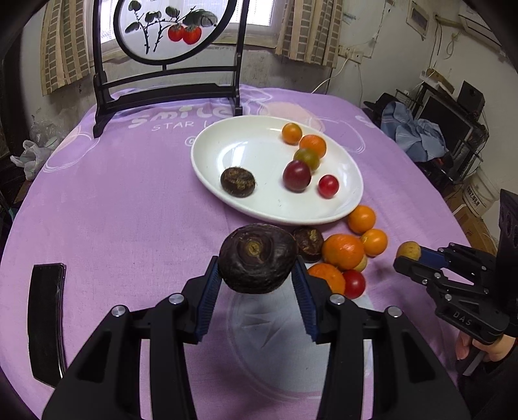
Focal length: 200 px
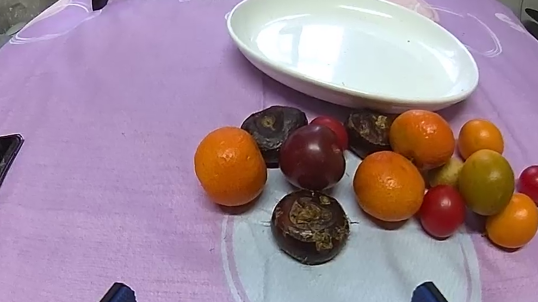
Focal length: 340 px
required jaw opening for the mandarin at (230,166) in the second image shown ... 0.04 m
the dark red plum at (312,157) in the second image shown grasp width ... 0.04 m
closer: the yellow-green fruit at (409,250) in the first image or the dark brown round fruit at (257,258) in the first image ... the dark brown round fruit
